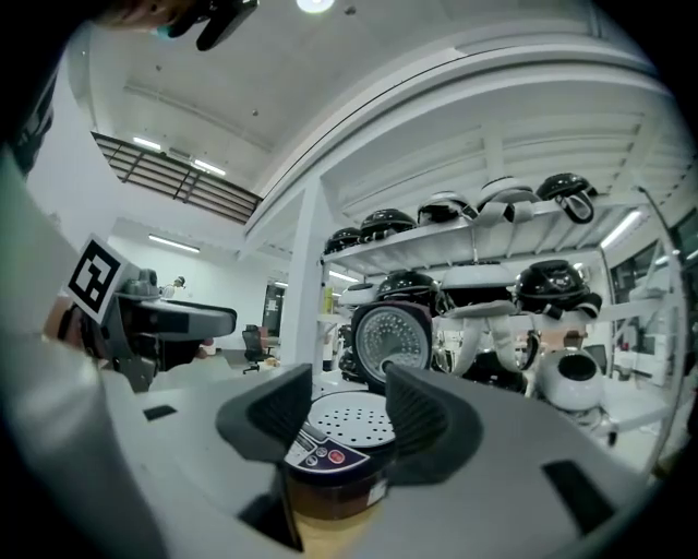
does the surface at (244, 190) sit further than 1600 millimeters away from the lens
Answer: yes
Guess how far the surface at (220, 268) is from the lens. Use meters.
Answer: 3.662
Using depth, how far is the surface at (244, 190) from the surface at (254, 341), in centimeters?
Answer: 348.1
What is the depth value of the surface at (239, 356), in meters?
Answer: 3.599
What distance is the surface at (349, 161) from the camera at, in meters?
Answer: 1.164
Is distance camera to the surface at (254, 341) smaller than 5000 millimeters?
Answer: yes
